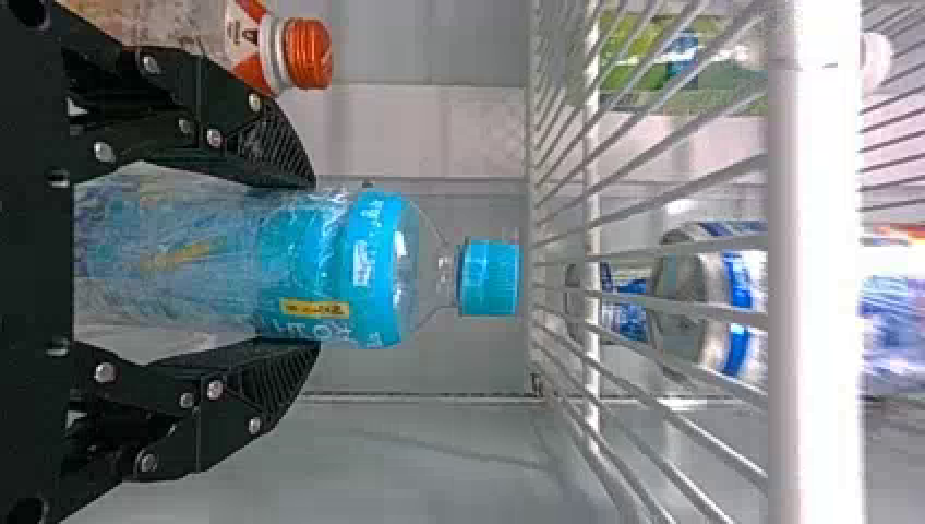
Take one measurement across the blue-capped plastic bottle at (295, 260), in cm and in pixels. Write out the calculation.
True span: about 5.6 cm
Opposite edges: (291, 337), (300, 193)
Span in pixels = sqrt((300 - 291)^2 + (337 - 193)^2) = 144 px
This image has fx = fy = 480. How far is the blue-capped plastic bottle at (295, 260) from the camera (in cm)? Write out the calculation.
Depth = focal length * true span / span in pixels = 480 * 5.6 / 144 = 18.7 cm
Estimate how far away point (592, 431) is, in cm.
23.3
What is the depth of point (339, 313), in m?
0.178
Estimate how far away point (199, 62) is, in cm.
12.5
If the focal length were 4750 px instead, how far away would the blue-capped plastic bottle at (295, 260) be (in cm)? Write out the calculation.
Depth = focal length * true span / span in pixels = 4750 * 5.6 / 144 = 184.7 cm
